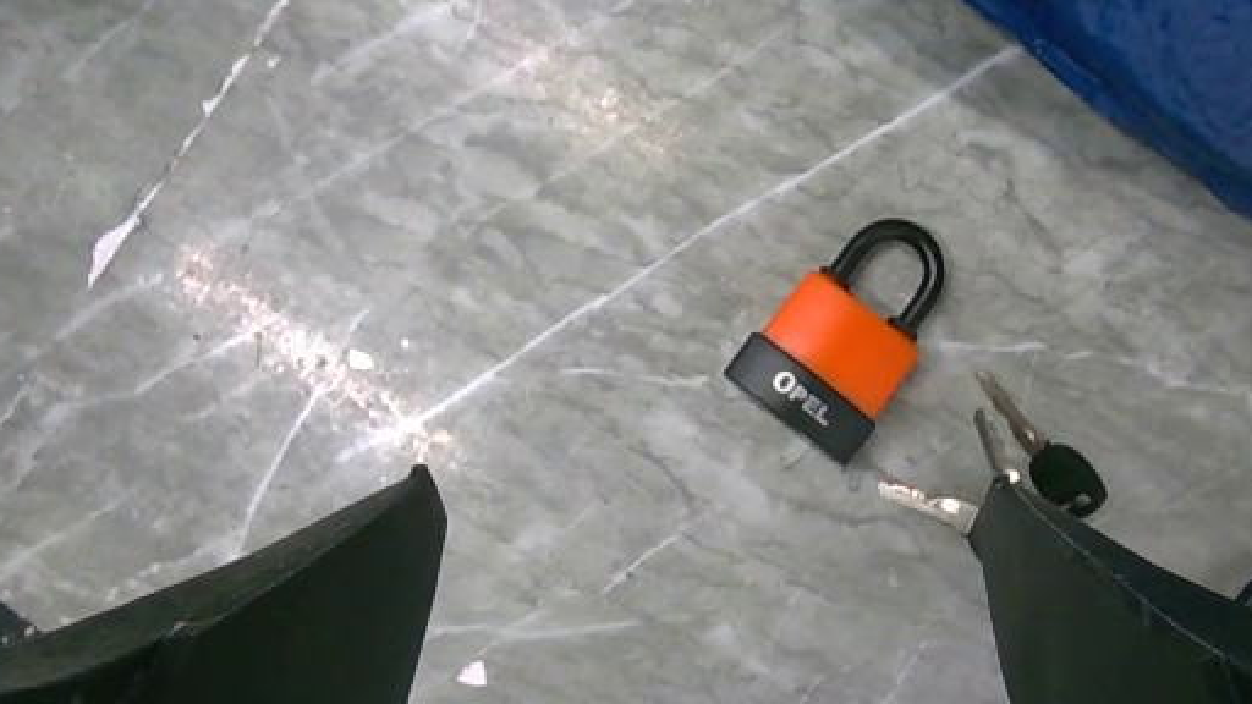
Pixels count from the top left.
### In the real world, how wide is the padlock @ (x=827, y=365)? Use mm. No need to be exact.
41 millimetres

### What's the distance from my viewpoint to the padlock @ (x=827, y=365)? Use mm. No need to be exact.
281 millimetres

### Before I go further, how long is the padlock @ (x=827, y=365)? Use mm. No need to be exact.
71 millimetres

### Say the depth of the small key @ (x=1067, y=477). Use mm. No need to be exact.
290 millimetres

